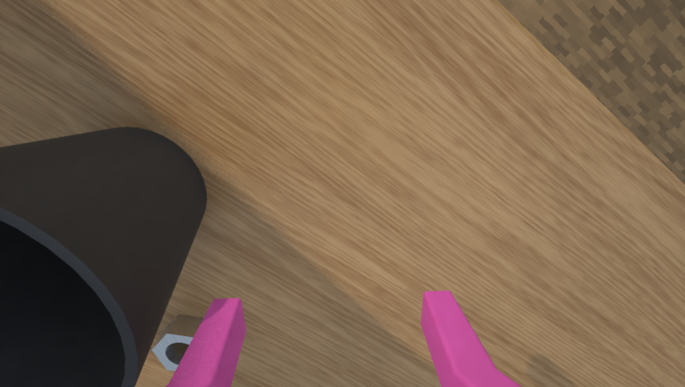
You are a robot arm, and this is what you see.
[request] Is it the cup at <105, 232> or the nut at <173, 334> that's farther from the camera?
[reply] nut
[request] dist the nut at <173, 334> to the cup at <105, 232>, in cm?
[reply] 11.3
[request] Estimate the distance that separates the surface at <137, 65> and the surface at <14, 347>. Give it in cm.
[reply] 10.4
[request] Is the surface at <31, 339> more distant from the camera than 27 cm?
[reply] No.
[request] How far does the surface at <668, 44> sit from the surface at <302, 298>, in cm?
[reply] 121.0
